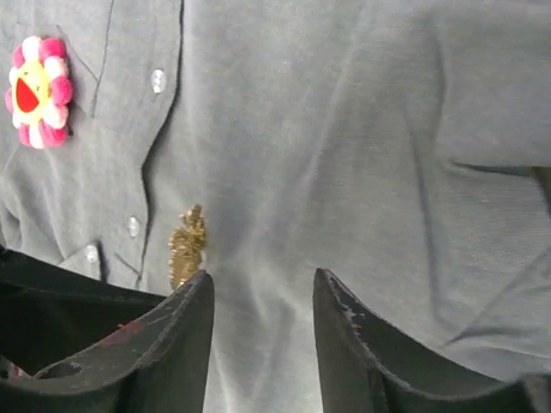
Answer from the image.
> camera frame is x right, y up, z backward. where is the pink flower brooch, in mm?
(-149, 73, -294)
